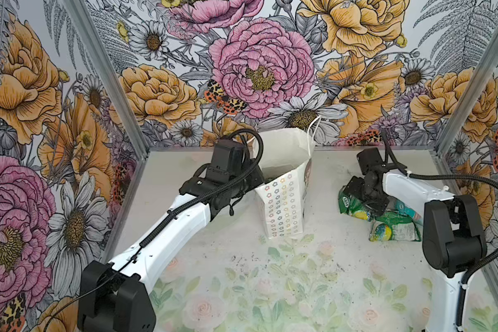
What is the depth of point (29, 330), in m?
0.707
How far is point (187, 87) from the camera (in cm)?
106.8
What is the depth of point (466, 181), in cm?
112.8
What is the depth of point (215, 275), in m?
0.911
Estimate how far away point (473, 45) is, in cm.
96.0
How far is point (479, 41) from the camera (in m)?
0.952
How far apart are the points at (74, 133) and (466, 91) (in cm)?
123.0
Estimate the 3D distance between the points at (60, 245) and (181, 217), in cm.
49.7
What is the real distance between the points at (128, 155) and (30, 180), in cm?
47.4
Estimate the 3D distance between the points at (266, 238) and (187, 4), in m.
0.713
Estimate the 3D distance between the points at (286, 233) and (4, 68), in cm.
77.7
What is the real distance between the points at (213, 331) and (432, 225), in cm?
60.0
